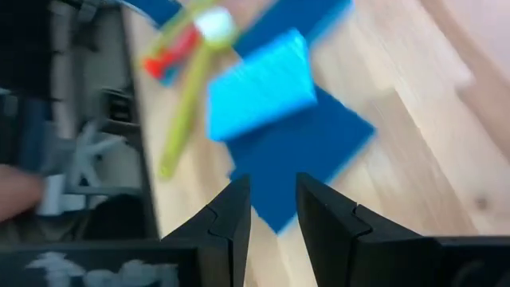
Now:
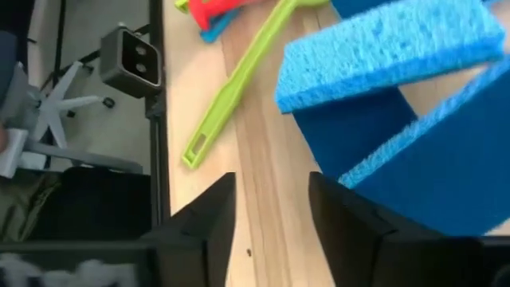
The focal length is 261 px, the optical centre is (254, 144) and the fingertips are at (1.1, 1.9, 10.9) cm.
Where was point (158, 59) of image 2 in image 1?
[133, 105]
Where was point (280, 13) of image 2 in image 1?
[201, 63]
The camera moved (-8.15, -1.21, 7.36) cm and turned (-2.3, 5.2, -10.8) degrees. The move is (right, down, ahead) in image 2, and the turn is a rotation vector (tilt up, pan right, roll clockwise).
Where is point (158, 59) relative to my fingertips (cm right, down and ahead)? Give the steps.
Same point in image 1: (133, 105)
Lens distortion: small
With the camera's turn undone = (133, 105) rotated by (2.3, -5.2, 10.8) degrees = (113, 67)
Parallax in x = 113 - 158 = -45 px
Pixels from centre = 113 - 254 = -141 px
Depth = (focal length * move right - pixels from centre * move ahead) / parallax = (261 * (-8.15) - (-141) * 7.36) / (-45) = (-2127.15 - (-1037.76)) / (-45) = -1089.39 / (-45) = 24.2 cm
Right of the camera = (x - centre x) * depth / focal length = (158 - 254) * 24.2 / 261 = -8.9 cm
Down from the camera = (y - centre y) * depth / focal length = (59 - 144) * 24.2 / 261 = -7.9 cm
Offset = (right, down, depth) - fingertips = (-8.9, -7.9, 24.2) - (1.1, 1.9, 10.9) = (-10.0, -9.8, 13.3) cm
Between the fingers? no
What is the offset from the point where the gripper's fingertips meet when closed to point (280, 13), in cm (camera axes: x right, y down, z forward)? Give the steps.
Same point in image 1: (201, 63)
Lens distortion: small
With the camera's turn undone = (201, 63) rotated by (2.3, -5.2, 10.8) degrees = (193, 39)
Parallax in x = 193 - 280 = -87 px
Pixels from centre = 193 - 254 = -61 px
Depth = (focal length * move right - pixels from centre * move ahead) / parallax = (261 * (-8.15) - (-61) * 7.36) / (-87) = (-2127.15 - (-448.96)) / (-87) = -1678.19 / (-87) = 19.3 cm
Right of the camera = (x - centre x) * depth / focal length = (280 - 254) * 19.3 / 261 = 1.9 cm
Down from the camera = (y - centre y) * depth / focal length = (13 - 144) * 19.3 / 261 = -9.7 cm
Offset = (right, down, depth) - fingertips = (1.9, -9.7, 19.3) - (1.1, 1.9, 10.9) = (0.8, -11.6, 8.4) cm
Between the fingers? no
